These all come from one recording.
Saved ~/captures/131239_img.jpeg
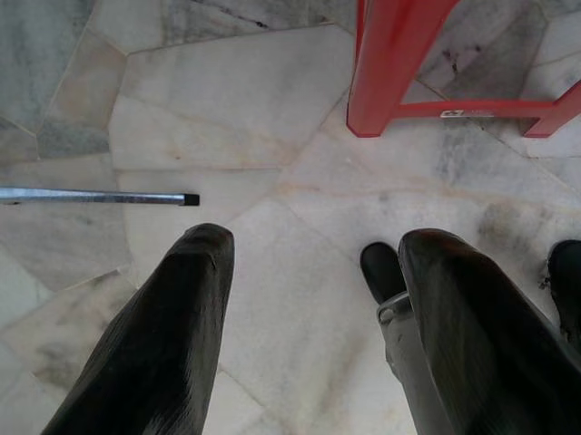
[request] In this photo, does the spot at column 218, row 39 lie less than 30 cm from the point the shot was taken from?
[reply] No
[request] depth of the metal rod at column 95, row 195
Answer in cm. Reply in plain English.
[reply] The image puts the metal rod at column 95, row 195 at a depth of 56.8 cm.
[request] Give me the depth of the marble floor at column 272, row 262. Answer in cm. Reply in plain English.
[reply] From the viewpoint of this photo, the marble floor at column 272, row 262 is 68.3 cm away.
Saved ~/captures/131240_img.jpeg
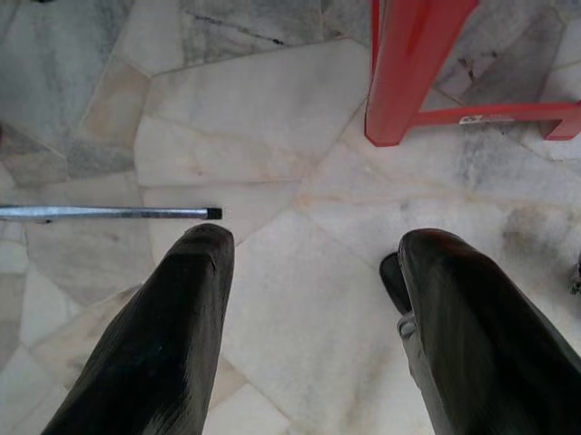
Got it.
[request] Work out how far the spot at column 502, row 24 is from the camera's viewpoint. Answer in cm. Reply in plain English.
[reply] In this image, the depth of the spot at column 502, row 24 is roughly 62.7 cm.
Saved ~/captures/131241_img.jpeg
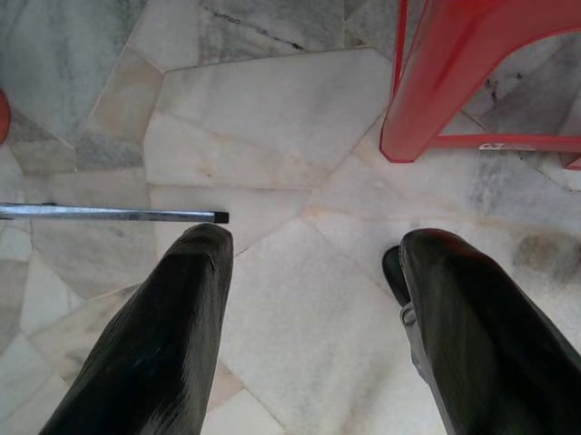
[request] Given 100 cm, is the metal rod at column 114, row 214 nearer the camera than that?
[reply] Yes
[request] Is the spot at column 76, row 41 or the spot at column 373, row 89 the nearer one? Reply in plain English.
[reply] Between the spot at column 76, row 41 and the spot at column 373, row 89, the one closer to the camera is the spot at column 373, row 89.
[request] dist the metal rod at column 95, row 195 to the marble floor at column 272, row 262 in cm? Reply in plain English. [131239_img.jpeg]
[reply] The actual distance between the metal rod at column 95, row 195 and the marble floor at column 272, row 262 is close to 31.2 cm.
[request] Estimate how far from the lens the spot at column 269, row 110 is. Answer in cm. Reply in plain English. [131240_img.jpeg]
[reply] The image puts the spot at column 269, row 110 at a depth of 70.6 cm.
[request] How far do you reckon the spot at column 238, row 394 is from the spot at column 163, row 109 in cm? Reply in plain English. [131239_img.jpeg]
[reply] As the crow flies, the spot at column 238, row 394 to the spot at column 163, row 109 is 56.6 cm.
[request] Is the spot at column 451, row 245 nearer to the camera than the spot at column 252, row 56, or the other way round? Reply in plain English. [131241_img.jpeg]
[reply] Looking at the spot at column 252, row 56 and the spot at column 451, row 245, the camera sits closer to the spot at column 451, row 245.
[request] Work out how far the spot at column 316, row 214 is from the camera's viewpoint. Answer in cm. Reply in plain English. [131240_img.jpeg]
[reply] The scene depth at the spot at column 316, row 214 is 68.2 cm.
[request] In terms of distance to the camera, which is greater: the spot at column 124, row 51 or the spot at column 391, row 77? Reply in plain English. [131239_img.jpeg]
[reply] Of the spot at column 124, row 51 and the spot at column 391, row 77, the more distant from the viewpoint is the spot at column 124, row 51.
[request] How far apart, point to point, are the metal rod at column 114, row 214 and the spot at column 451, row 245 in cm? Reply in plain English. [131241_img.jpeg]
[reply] Measured in 3D, the distance from the metal rod at column 114, row 214 to the spot at column 451, row 245 is 57.3 cm.
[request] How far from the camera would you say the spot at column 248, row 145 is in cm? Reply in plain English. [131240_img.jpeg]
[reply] The spot at column 248, row 145 sits 71.4 cm from the camera.
